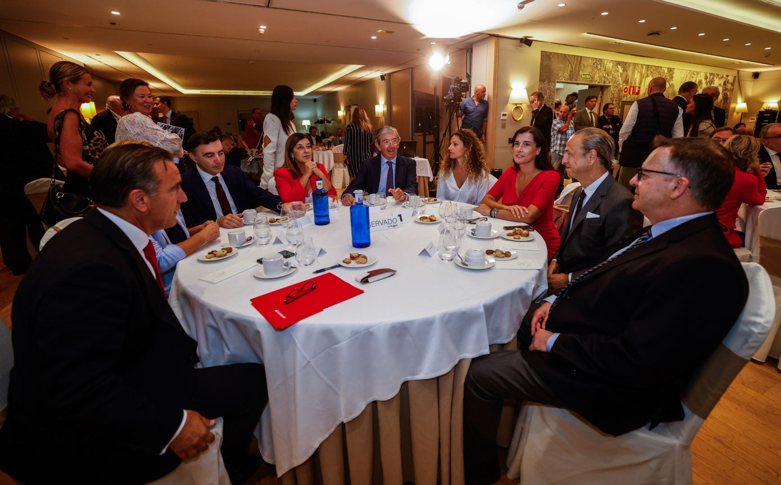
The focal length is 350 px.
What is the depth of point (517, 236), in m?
1.930
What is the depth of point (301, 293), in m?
1.312
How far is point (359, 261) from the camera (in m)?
1.565
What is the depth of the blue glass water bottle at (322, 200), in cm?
231.6
